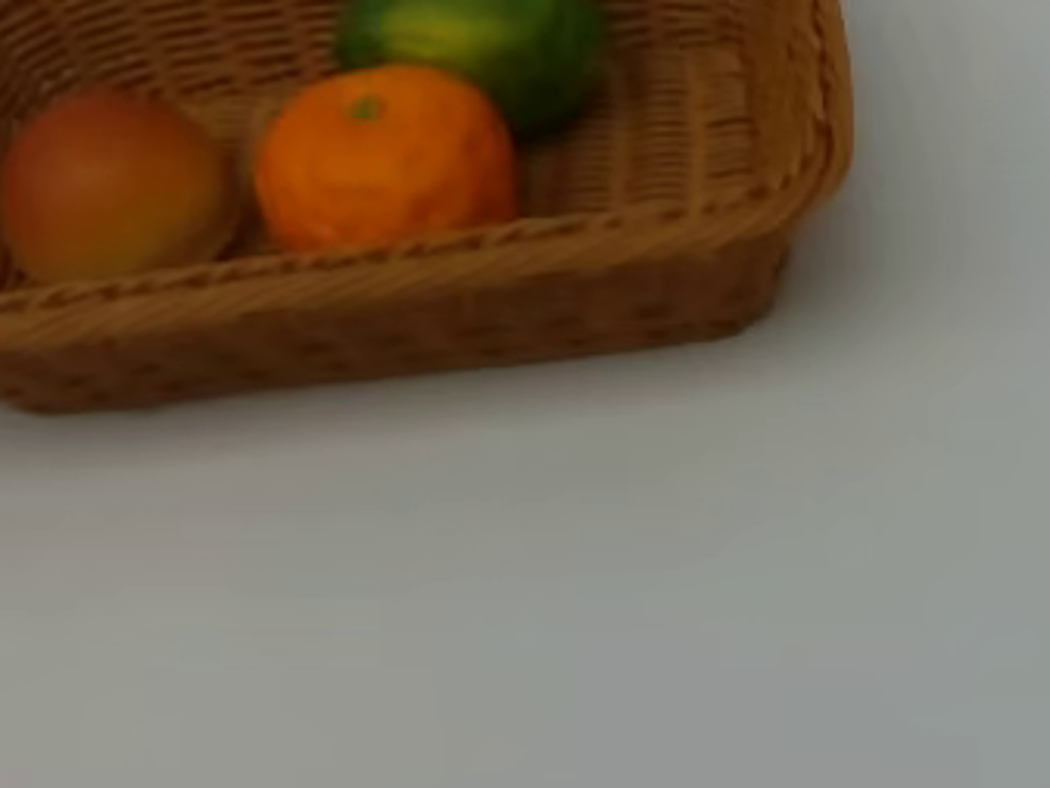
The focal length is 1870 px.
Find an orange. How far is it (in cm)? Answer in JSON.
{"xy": [387, 154], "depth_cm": 52.0}
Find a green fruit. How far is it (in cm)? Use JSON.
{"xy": [478, 4], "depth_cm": 56.6}
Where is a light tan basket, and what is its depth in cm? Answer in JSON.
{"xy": [48, 4], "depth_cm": 62.3}
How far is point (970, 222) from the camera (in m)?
0.57
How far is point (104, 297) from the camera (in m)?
0.49
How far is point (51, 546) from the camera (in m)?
0.53
